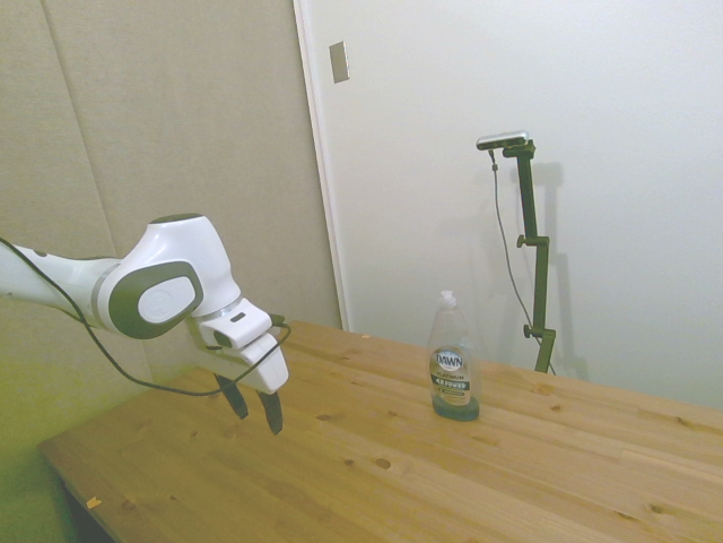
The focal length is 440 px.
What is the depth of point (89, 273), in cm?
56.2
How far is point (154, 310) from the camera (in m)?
0.515
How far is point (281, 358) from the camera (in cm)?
60.9
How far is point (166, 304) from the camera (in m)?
0.525
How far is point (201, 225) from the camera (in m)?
0.577
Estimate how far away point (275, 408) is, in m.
0.660
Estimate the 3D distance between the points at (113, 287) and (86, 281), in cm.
8.1
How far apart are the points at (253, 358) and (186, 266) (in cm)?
14.4
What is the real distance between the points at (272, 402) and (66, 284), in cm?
31.3
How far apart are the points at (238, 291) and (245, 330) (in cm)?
7.1
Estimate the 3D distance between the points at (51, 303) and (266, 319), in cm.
26.1
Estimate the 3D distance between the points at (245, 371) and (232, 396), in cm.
11.8
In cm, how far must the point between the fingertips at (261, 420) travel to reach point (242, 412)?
4.1
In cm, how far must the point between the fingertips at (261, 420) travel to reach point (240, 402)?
4.8
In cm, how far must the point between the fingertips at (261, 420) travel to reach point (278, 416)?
5.5
